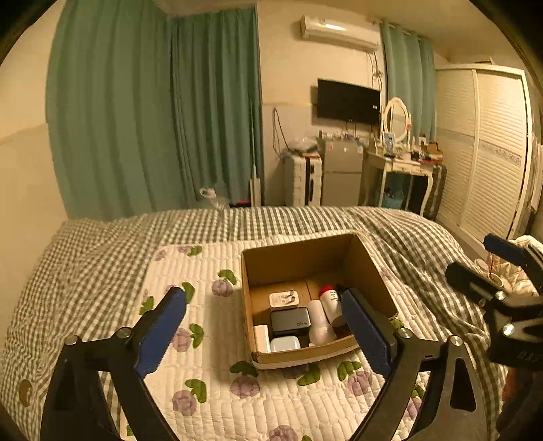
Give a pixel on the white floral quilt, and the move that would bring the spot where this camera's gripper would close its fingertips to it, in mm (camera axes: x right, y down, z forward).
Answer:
[210,373], offset (-81, 185, 132)

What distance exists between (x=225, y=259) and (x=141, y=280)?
19.7 centimetres

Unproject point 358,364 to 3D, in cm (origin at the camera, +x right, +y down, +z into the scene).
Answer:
(16.0, 22.2, 27.2)

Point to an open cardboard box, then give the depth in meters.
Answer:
(299, 254), 0.379 meters

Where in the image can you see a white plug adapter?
[283, 299]

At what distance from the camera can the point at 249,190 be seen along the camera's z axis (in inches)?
89.13

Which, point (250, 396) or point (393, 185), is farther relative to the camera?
point (393, 185)

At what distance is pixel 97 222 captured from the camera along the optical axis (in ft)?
2.030

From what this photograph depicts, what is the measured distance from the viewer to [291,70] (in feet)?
5.292

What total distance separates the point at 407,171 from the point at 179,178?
2365 mm

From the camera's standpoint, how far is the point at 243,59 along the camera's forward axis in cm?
157.2

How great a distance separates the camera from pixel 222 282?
0.419 m

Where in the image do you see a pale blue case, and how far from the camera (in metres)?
(285,343), 0.300 metres

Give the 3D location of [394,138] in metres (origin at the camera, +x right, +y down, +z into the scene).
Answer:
(1.411, -1.008, 1.766)

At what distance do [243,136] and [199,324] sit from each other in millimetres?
2032

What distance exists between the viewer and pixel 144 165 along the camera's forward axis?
1324mm

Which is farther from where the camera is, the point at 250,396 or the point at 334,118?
the point at 334,118

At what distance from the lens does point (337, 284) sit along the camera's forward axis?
0.397 meters

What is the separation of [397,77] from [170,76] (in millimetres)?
2471

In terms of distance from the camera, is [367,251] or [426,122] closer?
[367,251]

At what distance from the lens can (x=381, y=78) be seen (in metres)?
1.564
